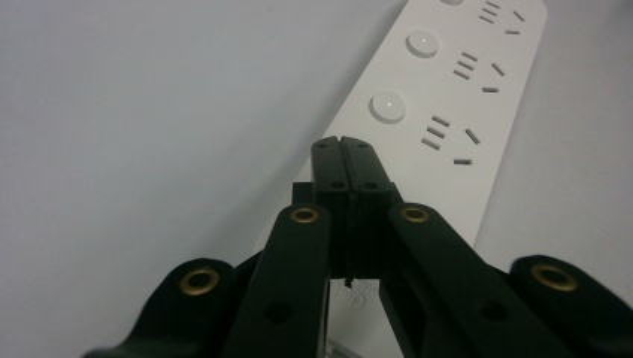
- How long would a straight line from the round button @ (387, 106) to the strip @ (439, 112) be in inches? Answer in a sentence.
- distance from the round button @ (387, 106) to the strip @ (439, 112) is roughly 1 in
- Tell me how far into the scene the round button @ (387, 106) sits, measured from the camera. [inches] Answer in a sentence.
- The depth of the round button @ (387, 106) is 5 in.
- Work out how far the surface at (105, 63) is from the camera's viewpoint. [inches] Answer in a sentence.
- The surface at (105, 63) appears at a camera distance of 7 in.
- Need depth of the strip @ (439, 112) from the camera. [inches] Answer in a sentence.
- The distance between the lens and the strip @ (439, 112) is 5 in.
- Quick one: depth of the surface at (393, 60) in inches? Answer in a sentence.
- The z-distance from the camera to the surface at (393, 60) is 6 in.
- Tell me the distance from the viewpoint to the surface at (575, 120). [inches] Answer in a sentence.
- The distance from the camera to the surface at (575, 120) is 7 in.
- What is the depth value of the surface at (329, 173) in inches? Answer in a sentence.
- Seen from the camera, the surface at (329, 173) lies at a depth of 3 in.
